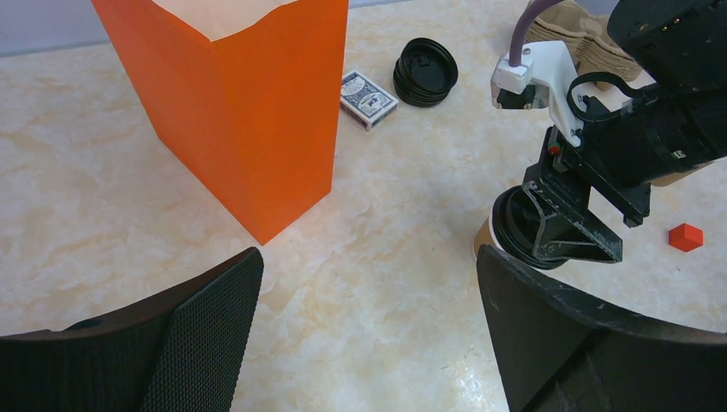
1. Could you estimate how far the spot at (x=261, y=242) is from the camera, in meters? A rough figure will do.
0.42
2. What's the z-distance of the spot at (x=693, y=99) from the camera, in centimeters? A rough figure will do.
21
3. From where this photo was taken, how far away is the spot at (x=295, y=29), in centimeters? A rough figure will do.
24
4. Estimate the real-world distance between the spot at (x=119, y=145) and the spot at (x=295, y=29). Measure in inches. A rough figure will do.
14
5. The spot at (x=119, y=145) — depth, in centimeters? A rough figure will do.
46
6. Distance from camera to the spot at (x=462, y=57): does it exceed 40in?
Nope
